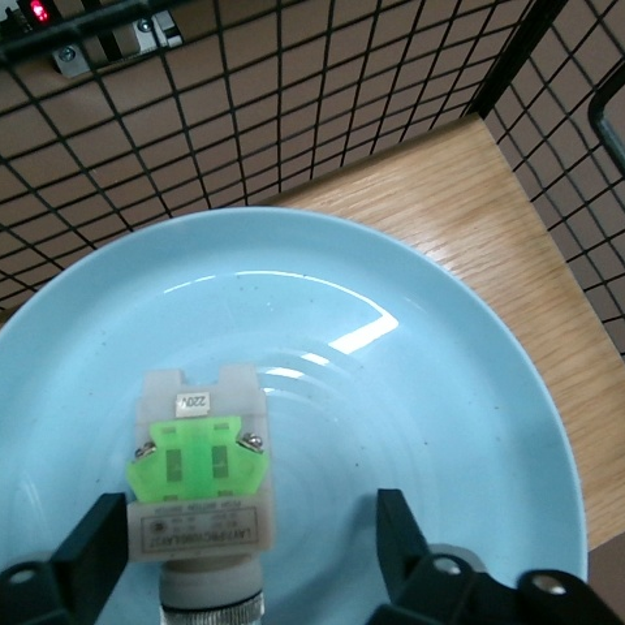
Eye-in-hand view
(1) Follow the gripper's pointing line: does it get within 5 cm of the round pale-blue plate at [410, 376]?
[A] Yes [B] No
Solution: B
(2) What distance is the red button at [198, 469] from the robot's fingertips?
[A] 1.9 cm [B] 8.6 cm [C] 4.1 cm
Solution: C
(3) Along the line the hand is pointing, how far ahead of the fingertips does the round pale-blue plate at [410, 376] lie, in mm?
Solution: 5 mm.
